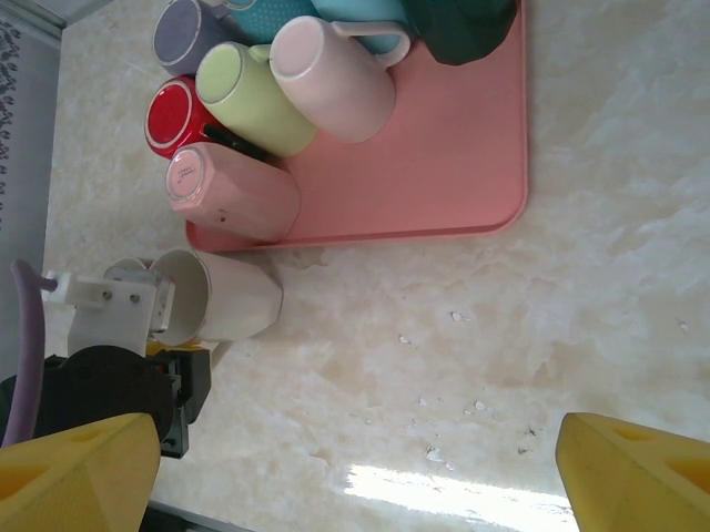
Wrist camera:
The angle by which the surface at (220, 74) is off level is 2°.
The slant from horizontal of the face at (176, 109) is 2°.
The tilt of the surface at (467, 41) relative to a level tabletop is 84°.
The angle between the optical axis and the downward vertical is 30°.
